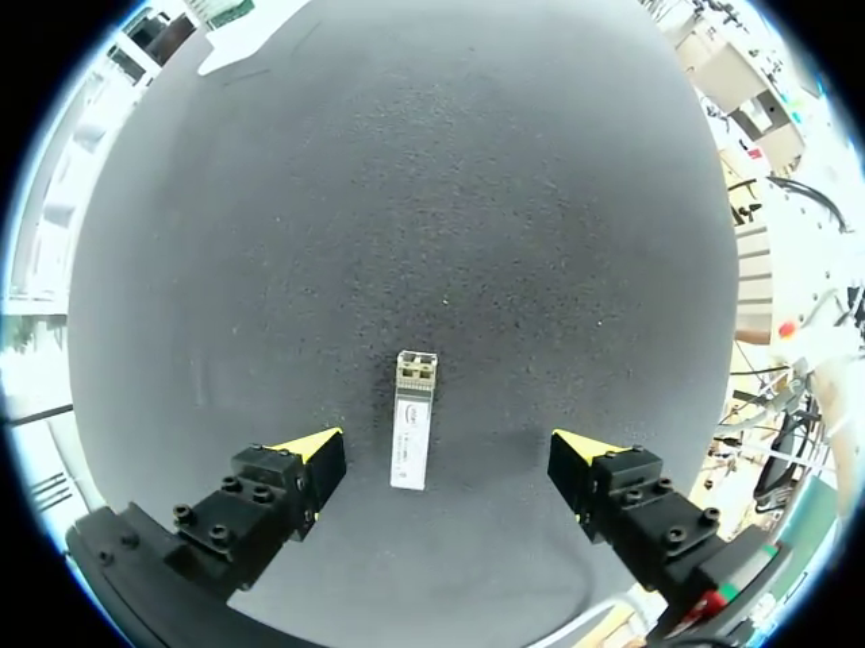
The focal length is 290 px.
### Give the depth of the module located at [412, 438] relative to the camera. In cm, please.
roughly 10.1 cm

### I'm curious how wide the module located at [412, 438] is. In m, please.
roughly 0.014 m

